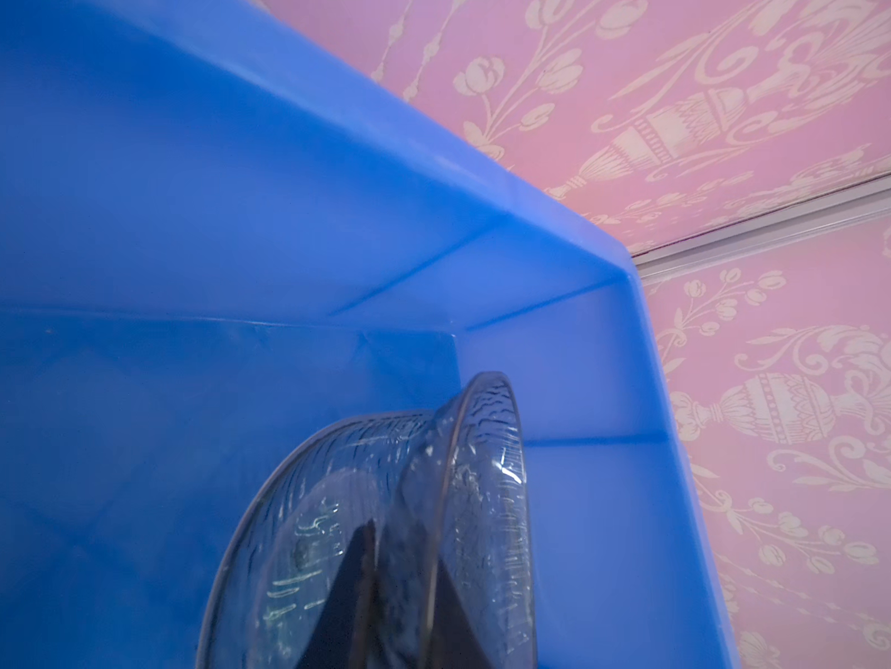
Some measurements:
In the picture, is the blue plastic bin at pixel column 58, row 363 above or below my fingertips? above
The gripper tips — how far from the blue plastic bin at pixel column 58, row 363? 0.098 metres
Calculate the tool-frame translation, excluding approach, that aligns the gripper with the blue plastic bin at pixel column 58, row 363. left 0.088 metres, then up 0.036 metres
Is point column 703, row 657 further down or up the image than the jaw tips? down
